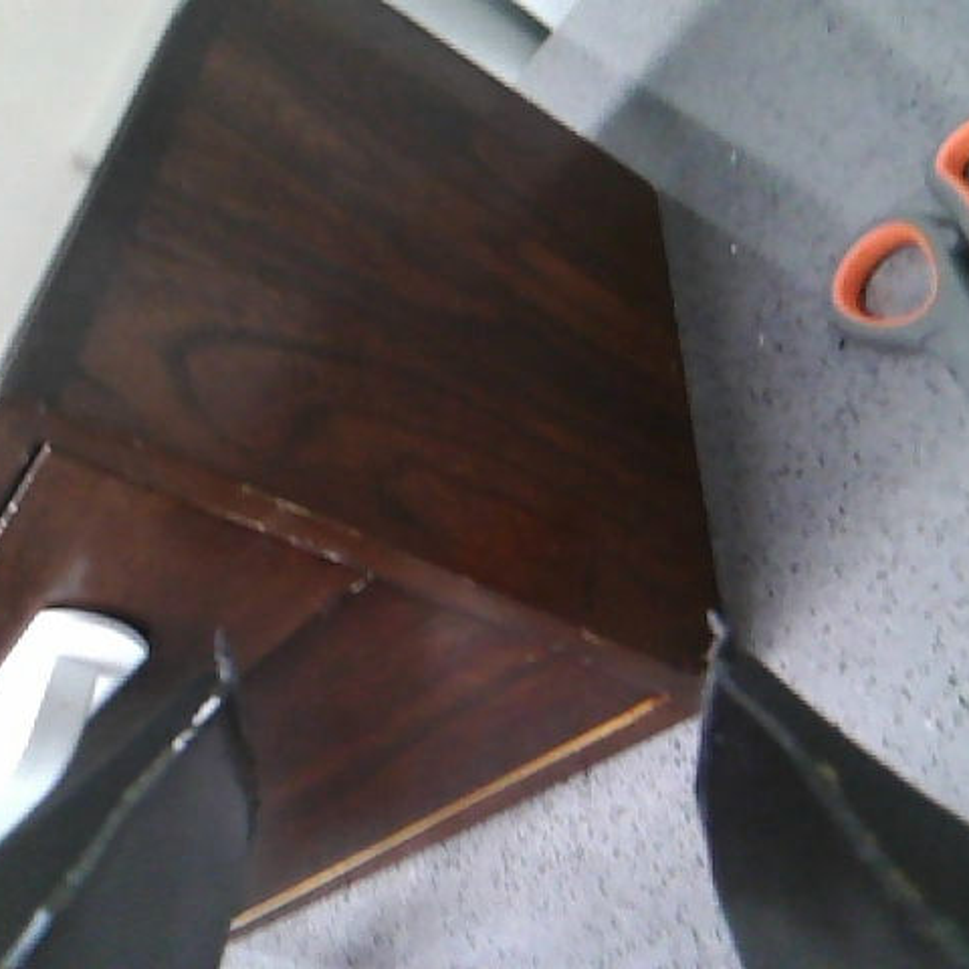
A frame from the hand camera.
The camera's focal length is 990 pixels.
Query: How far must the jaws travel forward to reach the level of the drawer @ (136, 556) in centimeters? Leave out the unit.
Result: 10.3
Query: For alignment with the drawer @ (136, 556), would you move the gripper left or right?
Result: left
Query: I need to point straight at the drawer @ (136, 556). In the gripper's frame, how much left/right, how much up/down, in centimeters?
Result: 7.4 to the left, then 2.7 down
